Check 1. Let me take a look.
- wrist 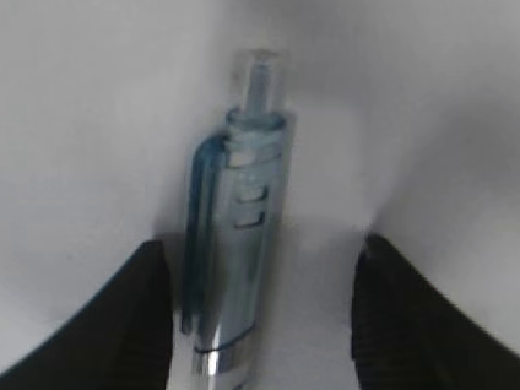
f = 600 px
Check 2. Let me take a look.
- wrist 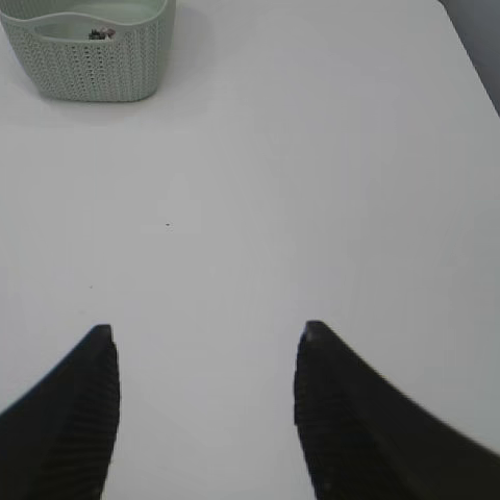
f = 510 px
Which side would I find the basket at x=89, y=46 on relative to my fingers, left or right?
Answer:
Left
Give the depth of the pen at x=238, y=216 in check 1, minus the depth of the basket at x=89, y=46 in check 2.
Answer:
-33.5 cm
